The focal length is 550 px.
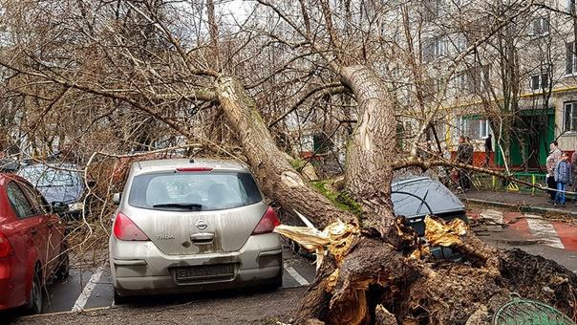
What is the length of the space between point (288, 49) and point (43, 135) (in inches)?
167

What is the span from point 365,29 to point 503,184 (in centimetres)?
658

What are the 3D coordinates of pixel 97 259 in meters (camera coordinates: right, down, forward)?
(-2.50, 1.27, 7.21)

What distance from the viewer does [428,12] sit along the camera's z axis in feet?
45.8

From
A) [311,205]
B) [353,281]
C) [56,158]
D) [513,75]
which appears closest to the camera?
[353,281]

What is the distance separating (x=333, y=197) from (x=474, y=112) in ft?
34.2

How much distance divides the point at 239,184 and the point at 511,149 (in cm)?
2423

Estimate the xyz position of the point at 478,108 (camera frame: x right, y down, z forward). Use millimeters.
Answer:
(5451, -1552, 15797)

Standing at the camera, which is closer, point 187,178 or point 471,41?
point 187,178

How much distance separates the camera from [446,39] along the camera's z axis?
1775 cm

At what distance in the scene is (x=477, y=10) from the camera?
41.2ft

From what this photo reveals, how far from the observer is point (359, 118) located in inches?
237

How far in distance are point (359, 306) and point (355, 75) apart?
144 inches

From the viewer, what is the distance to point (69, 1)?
30.6 feet

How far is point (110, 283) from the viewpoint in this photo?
7.17 metres

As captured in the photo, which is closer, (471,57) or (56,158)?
(56,158)

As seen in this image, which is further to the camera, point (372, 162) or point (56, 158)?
point (56, 158)

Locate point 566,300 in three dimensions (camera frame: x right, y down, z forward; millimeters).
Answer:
(1867, 929, 3697)

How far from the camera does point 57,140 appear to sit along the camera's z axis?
8.77 meters

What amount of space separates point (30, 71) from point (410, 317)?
6806 millimetres

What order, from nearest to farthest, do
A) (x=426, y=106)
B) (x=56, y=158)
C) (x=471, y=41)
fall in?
(x=56, y=158) → (x=426, y=106) → (x=471, y=41)

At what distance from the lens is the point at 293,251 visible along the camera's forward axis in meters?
9.10

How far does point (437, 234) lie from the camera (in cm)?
434
